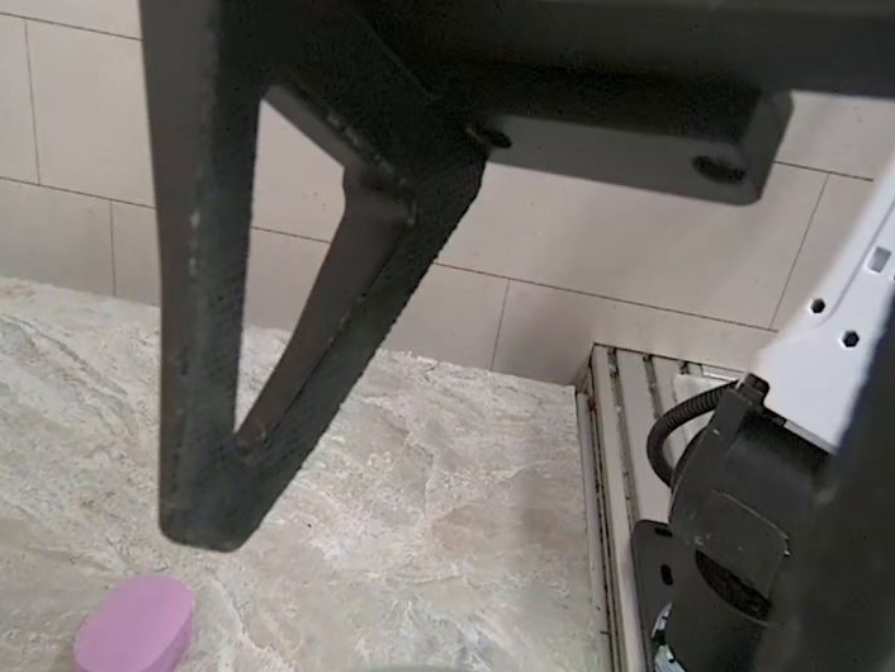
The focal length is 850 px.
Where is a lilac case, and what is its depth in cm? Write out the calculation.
Position in the image: (136, 640)
Edges: (94, 610), (172, 670)
Size in the image = sqrt((172 - 94)^2 + (670 - 610)^2) = 98 px
Actual size: about 4.6 cm
Depth = focal length * actual size / size in the image = 850 * 4.6 / 98 = 39.9 cm
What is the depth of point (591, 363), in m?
0.70
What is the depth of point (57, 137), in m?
0.67
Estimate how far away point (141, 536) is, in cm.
46.0
